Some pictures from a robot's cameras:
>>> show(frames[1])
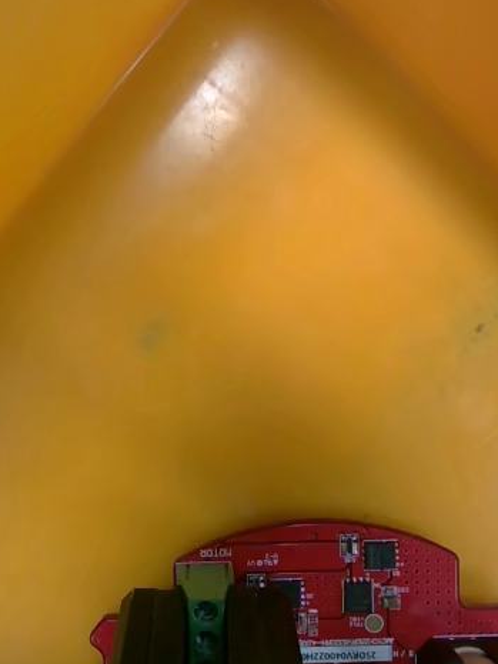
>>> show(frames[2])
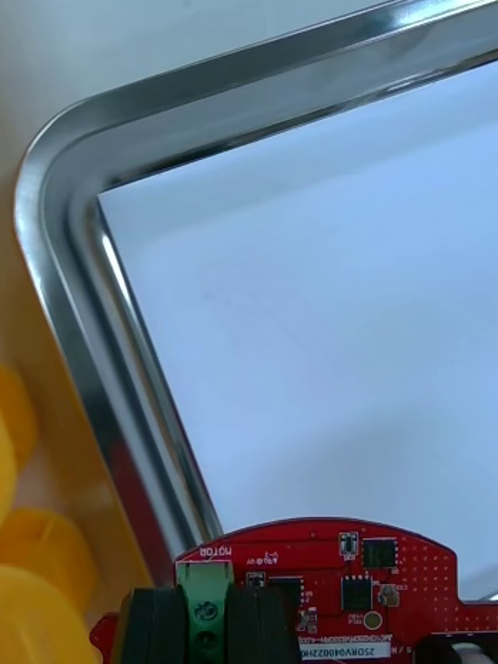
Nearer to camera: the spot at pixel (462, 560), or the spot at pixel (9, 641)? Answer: spot at pixel (9, 641)
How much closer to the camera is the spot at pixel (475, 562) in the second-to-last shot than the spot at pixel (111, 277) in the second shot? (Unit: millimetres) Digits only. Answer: 94
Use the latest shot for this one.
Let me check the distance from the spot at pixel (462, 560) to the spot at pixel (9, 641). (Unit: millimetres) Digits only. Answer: 182
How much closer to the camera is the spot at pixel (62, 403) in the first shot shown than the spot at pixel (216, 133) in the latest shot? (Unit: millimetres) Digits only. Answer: 105
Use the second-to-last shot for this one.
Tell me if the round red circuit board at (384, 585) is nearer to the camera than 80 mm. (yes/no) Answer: no
